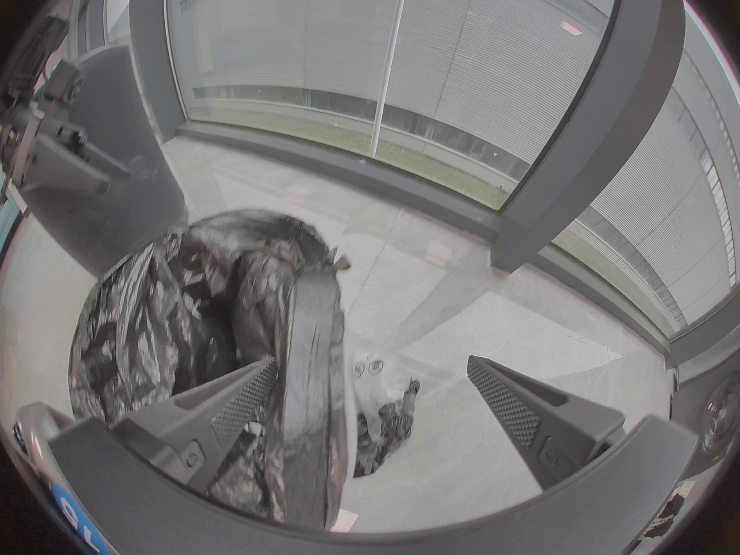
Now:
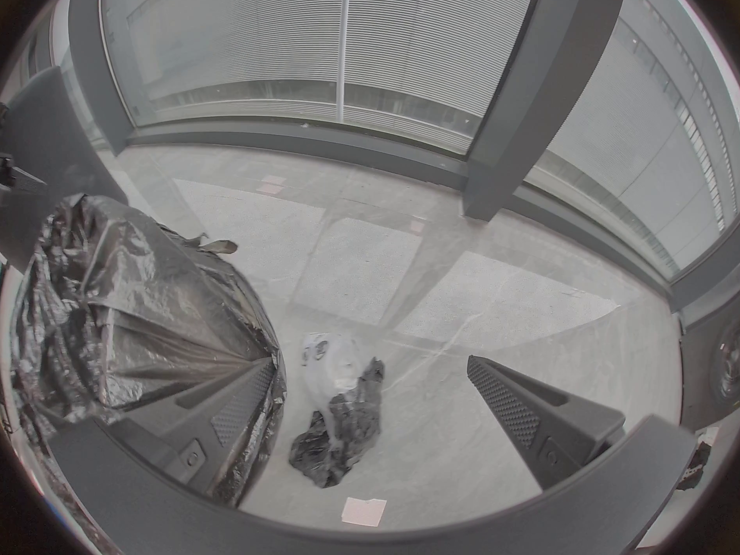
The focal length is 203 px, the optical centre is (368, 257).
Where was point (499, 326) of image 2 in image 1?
[507, 364]
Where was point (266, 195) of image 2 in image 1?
[324, 221]
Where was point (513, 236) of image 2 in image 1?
[528, 287]
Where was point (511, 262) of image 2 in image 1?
[524, 311]
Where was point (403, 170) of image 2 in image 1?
[444, 217]
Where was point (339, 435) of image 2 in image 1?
[385, 433]
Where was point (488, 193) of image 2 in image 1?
[514, 251]
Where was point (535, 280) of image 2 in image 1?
[542, 328]
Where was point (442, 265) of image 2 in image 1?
[468, 307]
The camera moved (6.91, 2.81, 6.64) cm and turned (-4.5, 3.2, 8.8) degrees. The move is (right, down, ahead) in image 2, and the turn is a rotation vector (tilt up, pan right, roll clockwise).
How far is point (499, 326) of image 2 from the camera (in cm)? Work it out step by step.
In image 1: (507, 364)
Lens distortion: too large to triangulate
Estimated depth: about 29.8 cm
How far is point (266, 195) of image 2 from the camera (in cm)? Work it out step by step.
In image 1: (324, 221)
Lens distortion: too large to triangulate
Estimated depth: about 38.4 cm
